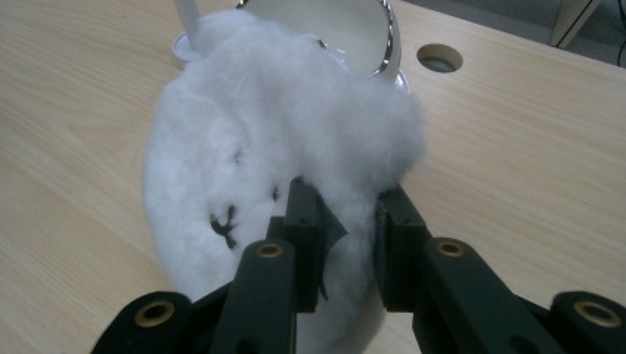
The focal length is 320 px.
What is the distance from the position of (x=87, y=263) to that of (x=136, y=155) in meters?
0.097

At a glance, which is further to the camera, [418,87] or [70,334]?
[418,87]

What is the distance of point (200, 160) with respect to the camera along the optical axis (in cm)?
13.0

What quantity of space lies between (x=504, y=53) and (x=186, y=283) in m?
0.393

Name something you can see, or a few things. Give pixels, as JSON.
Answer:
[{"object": "white bowl-shaped shell", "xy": [347, 28]}]

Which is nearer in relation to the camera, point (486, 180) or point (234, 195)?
point (234, 195)

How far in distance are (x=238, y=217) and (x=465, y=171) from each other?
8.77 inches

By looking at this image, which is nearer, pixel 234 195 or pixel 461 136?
pixel 234 195

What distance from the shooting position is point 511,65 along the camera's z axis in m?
0.344

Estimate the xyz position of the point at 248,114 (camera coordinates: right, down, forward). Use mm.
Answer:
(-25, -24, 124)

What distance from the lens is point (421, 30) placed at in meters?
0.378

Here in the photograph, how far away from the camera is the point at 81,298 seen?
0.724 feet

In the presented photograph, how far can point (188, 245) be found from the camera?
0.120m

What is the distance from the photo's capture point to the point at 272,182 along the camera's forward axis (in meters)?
0.113

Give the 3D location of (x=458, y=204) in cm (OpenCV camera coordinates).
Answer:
(11.7, 2.2, 25.6)

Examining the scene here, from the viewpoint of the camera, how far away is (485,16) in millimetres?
1446

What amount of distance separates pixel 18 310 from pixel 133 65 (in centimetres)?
24.8

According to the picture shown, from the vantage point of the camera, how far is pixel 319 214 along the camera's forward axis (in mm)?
85
